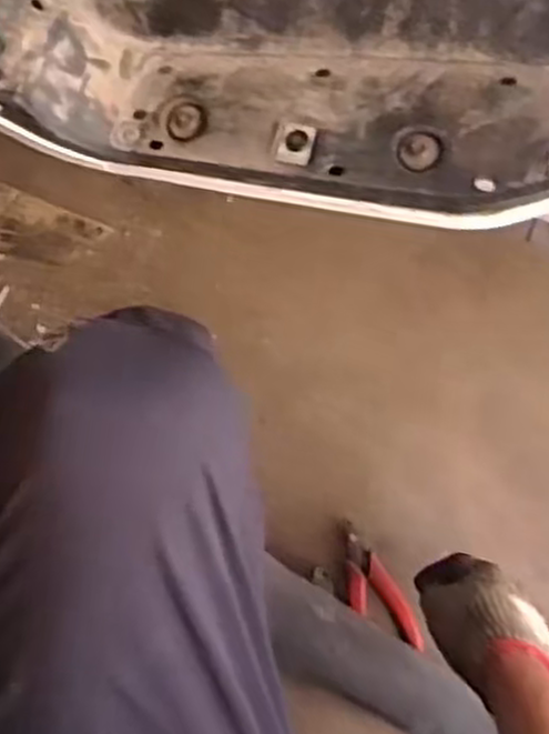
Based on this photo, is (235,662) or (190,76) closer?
(235,662)

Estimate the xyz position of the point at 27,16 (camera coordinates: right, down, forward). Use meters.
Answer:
(-0.163, -0.231, 0.524)

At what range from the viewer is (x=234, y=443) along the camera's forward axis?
400 mm

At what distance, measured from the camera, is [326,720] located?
0.779 meters

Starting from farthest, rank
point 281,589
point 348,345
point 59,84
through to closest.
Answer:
point 348,345, point 281,589, point 59,84

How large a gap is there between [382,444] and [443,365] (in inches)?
4.00

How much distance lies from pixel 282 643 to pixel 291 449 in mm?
168

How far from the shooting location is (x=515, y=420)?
2.803 ft

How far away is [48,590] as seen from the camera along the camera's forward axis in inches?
14.47

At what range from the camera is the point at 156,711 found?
15.16 inches

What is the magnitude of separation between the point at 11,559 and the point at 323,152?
327mm

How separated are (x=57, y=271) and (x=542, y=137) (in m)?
0.496

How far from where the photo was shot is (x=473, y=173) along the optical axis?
21.08 inches

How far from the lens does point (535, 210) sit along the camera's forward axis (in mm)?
533

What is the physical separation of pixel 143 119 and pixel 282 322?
1.062 ft

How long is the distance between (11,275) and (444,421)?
0.456 m

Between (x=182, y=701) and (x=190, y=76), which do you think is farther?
(x=190, y=76)

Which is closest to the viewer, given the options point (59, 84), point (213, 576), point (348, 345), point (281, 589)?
point (213, 576)

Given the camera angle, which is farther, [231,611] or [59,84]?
[59,84]

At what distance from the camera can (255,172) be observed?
54.2 cm

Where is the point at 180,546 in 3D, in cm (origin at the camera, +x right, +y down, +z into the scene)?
(-4.2, 7.6, 37.5)

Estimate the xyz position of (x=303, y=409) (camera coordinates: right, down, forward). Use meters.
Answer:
(0.026, 0.038, 0.829)

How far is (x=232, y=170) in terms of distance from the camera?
0.540 metres
